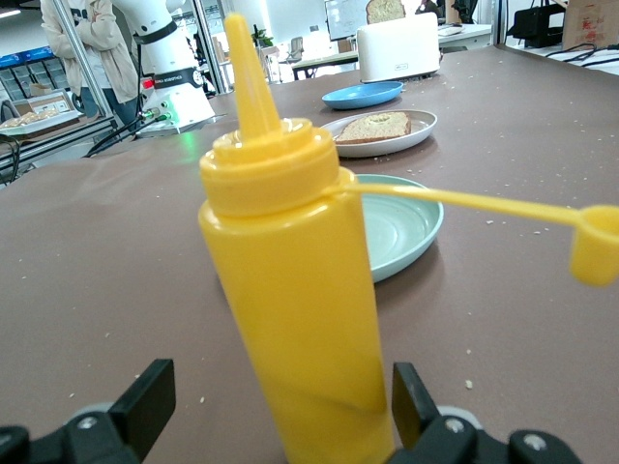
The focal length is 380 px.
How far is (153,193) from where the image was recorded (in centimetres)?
57.7

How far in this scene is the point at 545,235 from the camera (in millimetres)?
298

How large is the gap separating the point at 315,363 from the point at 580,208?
32.3 centimetres

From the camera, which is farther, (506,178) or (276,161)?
(506,178)

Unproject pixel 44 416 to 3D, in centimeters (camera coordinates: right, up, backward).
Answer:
(-16.4, -11.2, -22.7)

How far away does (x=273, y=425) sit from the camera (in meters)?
0.194

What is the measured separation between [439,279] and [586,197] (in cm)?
18.2

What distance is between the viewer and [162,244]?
413mm

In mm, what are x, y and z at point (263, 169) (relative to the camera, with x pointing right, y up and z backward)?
(-11, 15, -86)

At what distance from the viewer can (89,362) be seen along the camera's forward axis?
0.263 meters

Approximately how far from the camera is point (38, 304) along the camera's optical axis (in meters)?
0.347

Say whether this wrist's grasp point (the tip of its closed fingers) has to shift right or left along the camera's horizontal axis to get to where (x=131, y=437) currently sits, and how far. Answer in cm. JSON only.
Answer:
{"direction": "left", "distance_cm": 4.5}

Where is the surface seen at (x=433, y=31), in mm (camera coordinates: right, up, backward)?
(341, 568, -1041)

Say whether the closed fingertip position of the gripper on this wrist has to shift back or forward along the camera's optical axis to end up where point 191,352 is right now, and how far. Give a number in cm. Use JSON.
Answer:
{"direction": "forward", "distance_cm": 9.0}

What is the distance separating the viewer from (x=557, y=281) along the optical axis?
249mm

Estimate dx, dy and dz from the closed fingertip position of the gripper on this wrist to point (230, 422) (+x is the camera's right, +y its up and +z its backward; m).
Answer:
(-0.033, -0.042, -0.037)

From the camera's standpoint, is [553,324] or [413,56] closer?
[553,324]

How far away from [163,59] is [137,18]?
105 millimetres

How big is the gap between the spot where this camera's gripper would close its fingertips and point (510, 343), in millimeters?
133

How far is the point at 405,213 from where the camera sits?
35.3cm

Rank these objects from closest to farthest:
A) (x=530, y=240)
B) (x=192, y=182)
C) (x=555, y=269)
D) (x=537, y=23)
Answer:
(x=555, y=269), (x=530, y=240), (x=192, y=182), (x=537, y=23)

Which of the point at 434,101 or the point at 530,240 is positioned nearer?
the point at 530,240

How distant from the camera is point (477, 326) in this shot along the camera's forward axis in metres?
0.229

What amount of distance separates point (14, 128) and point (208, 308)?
192.3 centimetres

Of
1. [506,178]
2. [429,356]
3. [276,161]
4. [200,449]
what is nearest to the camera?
[276,161]

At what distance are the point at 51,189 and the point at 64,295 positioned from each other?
18.43 inches
